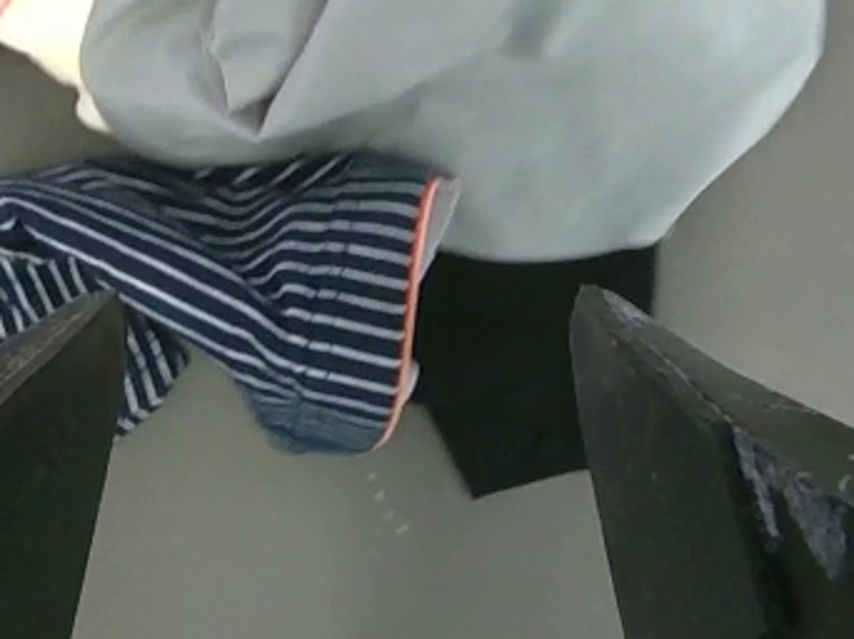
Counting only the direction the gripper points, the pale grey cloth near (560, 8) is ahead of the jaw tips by 12.4 centimeters.
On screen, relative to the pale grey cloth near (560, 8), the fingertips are lower.
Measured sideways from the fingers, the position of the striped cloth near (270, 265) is 1.9 centimeters left.
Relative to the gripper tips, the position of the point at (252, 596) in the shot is lower.
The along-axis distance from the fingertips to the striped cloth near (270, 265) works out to 6.5 centimeters.
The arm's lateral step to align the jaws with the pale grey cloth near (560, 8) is 5.7 centimeters right.
